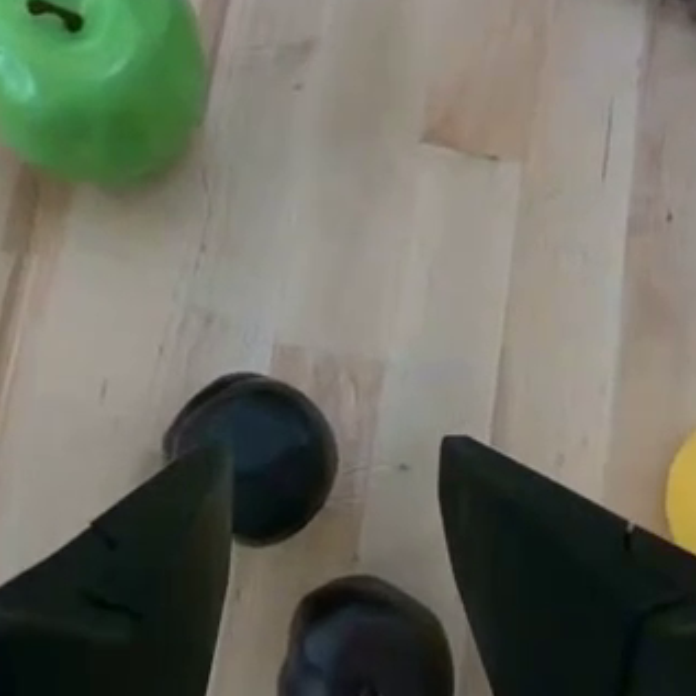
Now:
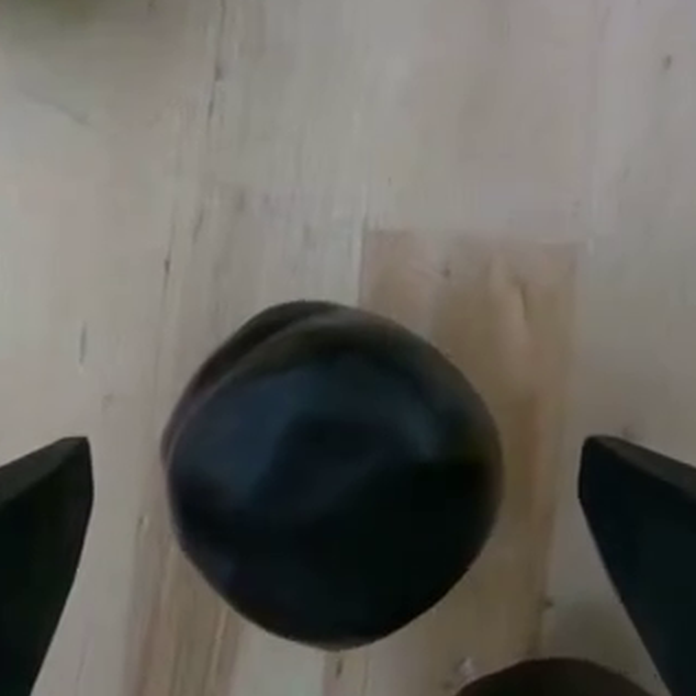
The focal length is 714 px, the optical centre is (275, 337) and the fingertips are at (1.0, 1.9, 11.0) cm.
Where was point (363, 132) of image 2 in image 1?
[279, 291]
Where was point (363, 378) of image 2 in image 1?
[278, 405]
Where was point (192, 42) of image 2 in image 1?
[189, 230]
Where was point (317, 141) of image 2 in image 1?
[254, 292]
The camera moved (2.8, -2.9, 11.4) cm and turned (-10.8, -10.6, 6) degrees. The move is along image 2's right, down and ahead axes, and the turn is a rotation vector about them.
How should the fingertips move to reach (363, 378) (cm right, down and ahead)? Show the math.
Match in image 1: (278, 405)
Lens distortion: small
With the camera's turn undone = (278, 405) rotated by (10.8, 10.6, -6) degrees = (412, 262)
Shift in y = 262 - 378 = -116 px
Pixels from centre = 262 - 337 = -75 px
Depth = (focal length * move down - pixels from centre * move ahead) / shift = (714 * (-2.9) - (-75) * 11.4) / (-116) = (-2070.6 - (-855)) / (-116) = -1215.6 / (-116) = 10.5 cm
Right of the camera = (x - centre x) * depth / focal length = (363 - 275) * 10.5 / 714 = 1.3 cm
Down from the camera = (y - centre y) * depth / focal length = (378 - 337) * 10.5 / 714 = 0.6 cm
Offset = (right, down, depth) - fingertips = (1.3, 0.6, 10.5) - (1.0, 1.9, 11.0) = (0.3, -1.3, -0.5) cm
Between the fingers? maybe
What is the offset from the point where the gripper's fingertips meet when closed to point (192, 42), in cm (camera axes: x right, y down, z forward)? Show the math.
Match in image 1: (189, 230)
Lens distortion: small
With the camera's turn undone = (189, 230) rotated by (10.8, 10.6, -6) degrees = (302, 91)
Shift in x = 302 - 192 = 110 px
Pixels from centre = 302 - 275 = 27 px
Depth = (focal length * move right - pixels from centre * move ahead) / shift = (714 * 2.8 - 27 * 11.4) / 110 = (1999.2 - 307.8) / 110 = 1691.4 / 110 = 15.4 cm
Right of the camera = (x - centre x) * depth / focal length = (192 - 275) * 15.4 / 714 = -1.8 cm
Down from the camera = (y - centre y) * depth / focal length = (42 - 337) * 15.4 / 714 = -6.4 cm
Offset = (right, down, depth) - fingertips = (-1.8, -6.4, 15.4) - (1.0, 1.9, 11.0) = (-2.8, -8.3, 4.4) cm
Between the fingers? no
